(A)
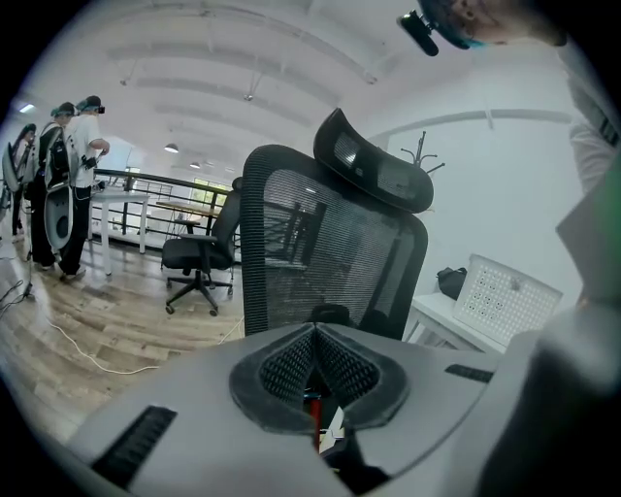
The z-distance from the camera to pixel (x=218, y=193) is 184.0 centimeters.
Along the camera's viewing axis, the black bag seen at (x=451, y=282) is 65.1 centimeters out.
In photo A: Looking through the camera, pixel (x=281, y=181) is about 21.7 centimeters away.
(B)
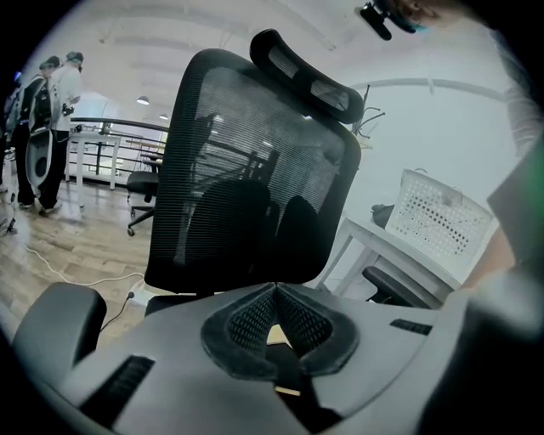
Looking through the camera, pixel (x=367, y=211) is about 87.4 centimeters away.
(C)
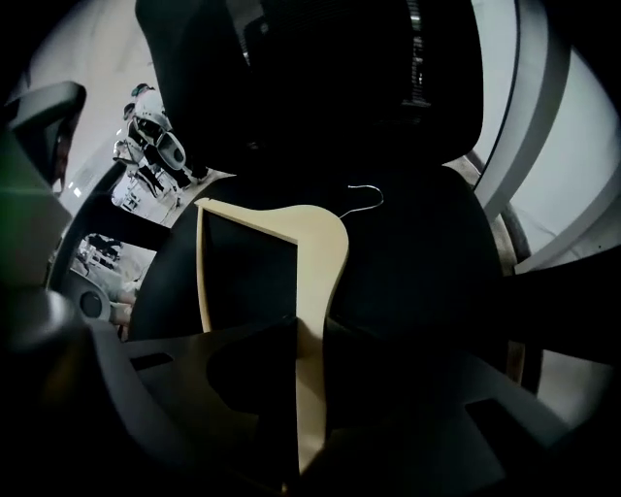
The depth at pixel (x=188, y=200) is 166.5 centimeters.
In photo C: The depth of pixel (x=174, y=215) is 160.3 centimeters.
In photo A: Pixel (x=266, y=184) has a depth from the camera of 20.6 centimeters.
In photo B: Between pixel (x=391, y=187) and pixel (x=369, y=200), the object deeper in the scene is pixel (x=369, y=200).
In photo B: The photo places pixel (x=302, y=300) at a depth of 7.7 centimeters.
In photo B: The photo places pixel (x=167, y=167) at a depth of 17.9 centimeters.
